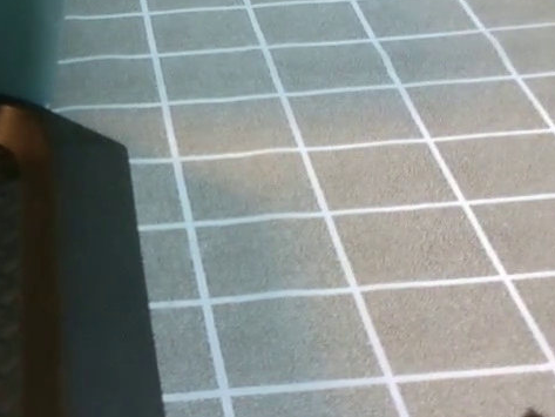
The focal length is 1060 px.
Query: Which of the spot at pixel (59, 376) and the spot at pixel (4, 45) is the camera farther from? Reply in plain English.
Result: It would be the spot at pixel (4, 45).
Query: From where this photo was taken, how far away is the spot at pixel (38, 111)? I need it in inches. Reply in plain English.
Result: Close to 15.4 inches.
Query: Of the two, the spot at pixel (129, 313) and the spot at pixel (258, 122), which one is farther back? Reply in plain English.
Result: That's the spot at pixel (258, 122).
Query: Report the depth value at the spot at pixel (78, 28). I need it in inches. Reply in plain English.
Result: 19.4 inches.
